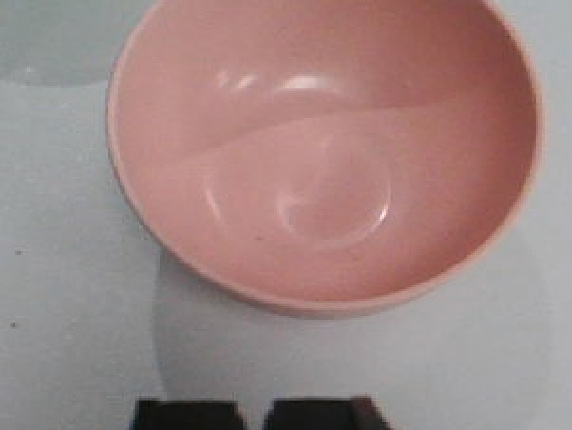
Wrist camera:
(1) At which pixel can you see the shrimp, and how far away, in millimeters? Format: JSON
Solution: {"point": null, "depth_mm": null}
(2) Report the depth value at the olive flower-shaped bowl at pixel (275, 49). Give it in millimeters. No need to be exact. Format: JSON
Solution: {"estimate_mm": null}
